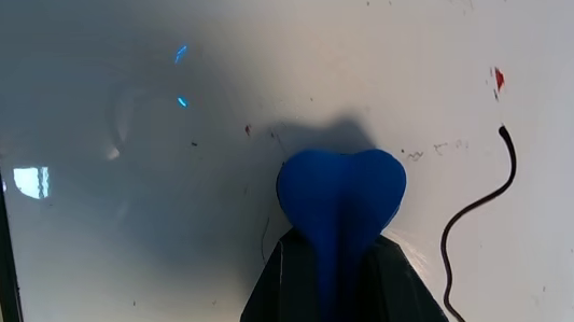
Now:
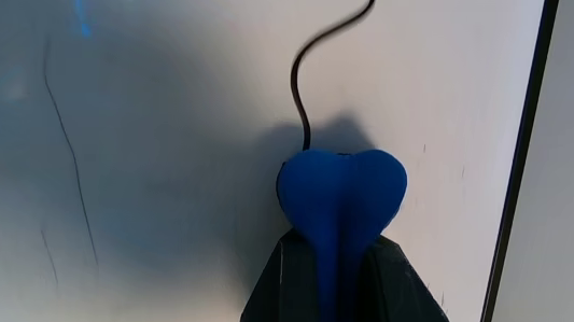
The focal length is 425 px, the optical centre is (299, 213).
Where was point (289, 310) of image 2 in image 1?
on the gripper
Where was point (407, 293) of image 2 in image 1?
on the gripper
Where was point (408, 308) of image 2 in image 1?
on the gripper
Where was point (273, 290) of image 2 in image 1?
on the gripper
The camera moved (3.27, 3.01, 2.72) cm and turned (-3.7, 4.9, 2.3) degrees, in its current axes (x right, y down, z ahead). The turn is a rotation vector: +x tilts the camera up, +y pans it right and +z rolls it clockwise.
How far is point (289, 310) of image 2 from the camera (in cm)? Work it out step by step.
In image 1: it moves with the camera, so can't triangulate
Depth by eye: about 8.3 cm
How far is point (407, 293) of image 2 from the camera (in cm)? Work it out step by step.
In image 1: it moves with the camera, so can't triangulate
Depth by eye: about 9.0 cm
